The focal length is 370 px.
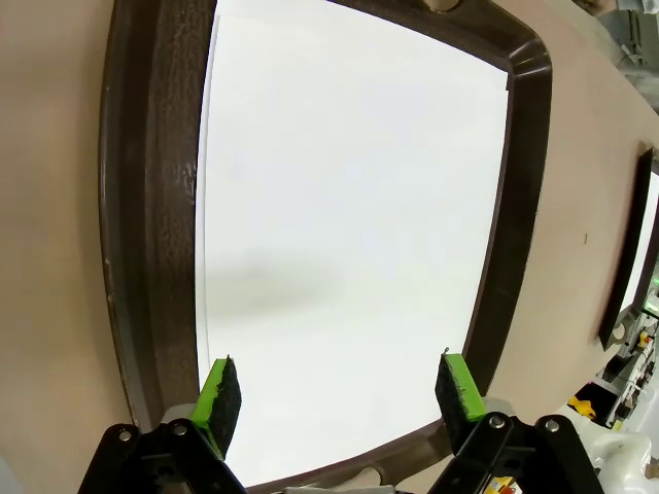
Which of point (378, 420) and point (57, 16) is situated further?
point (378, 420)

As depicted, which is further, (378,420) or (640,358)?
(640,358)

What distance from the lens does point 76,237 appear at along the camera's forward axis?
14.5 cm

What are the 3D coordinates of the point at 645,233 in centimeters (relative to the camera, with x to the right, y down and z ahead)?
(66.1, -4.0, 57.7)

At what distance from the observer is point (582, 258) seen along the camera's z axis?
1.353 ft

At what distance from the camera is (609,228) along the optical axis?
0.446 meters

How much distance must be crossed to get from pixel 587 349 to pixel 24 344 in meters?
0.768

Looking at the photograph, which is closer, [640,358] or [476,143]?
[476,143]

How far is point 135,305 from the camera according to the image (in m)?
0.156

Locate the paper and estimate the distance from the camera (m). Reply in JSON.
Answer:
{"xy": [349, 236], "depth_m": 0.209}

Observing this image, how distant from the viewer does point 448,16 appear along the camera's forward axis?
0.645 ft

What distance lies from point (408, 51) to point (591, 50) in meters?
0.310

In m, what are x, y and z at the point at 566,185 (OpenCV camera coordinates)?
(0.253, -0.071, 0.336)

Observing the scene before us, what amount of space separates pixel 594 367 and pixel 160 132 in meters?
0.877

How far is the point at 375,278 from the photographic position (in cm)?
22.8

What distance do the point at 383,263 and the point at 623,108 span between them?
1.568 feet

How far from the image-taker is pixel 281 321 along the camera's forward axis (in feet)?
0.664

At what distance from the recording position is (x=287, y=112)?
169 millimetres
